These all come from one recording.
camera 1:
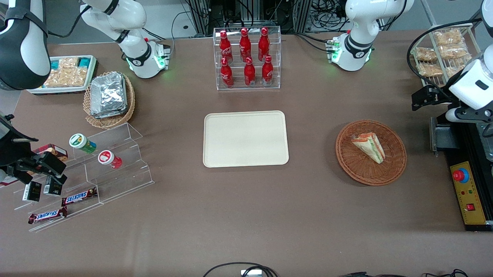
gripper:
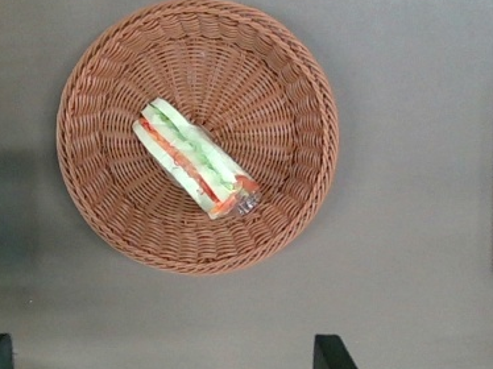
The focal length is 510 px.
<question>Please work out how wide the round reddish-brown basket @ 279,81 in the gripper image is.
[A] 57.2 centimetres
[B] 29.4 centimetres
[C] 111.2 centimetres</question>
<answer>B</answer>
